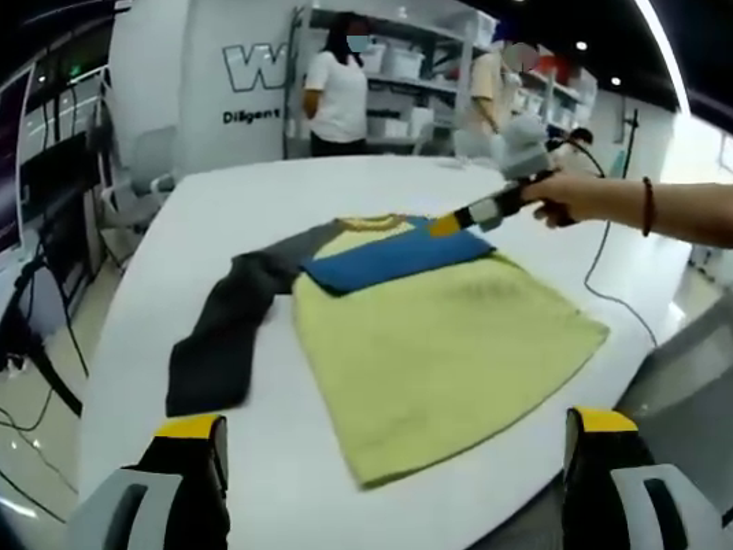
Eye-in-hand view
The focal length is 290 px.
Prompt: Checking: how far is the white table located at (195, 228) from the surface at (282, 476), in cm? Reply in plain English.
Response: Best guess: 51.3 cm.

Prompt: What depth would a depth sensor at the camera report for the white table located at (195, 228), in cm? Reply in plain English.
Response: The white table located at (195, 228) sits about 51.8 cm away.

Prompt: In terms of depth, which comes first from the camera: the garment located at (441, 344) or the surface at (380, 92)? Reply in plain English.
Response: The garment located at (441, 344).

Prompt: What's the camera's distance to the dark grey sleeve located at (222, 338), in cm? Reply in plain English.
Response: Around 27.4 cm.

